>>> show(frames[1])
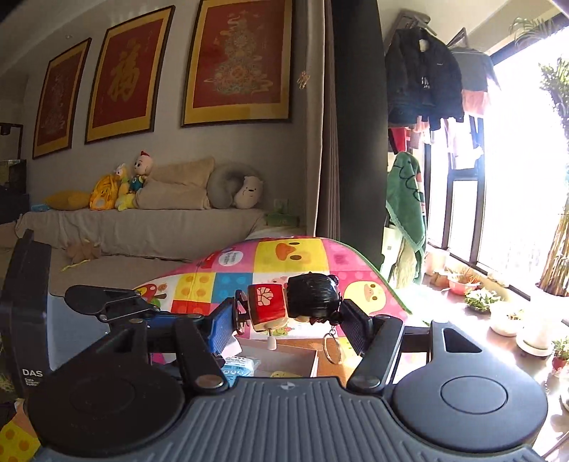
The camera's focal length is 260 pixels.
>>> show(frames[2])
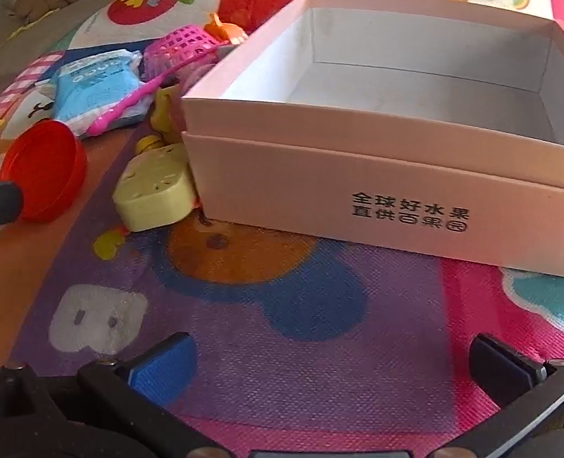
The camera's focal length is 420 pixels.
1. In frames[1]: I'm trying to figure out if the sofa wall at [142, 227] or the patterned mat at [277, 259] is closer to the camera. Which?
It looks like the patterned mat is nearer.
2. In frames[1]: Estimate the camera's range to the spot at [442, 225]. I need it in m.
That's 3.03 m.
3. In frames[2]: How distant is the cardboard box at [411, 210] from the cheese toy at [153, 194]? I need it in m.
That's roughly 0.11 m.
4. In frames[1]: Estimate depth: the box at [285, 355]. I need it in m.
That's 0.43 m.
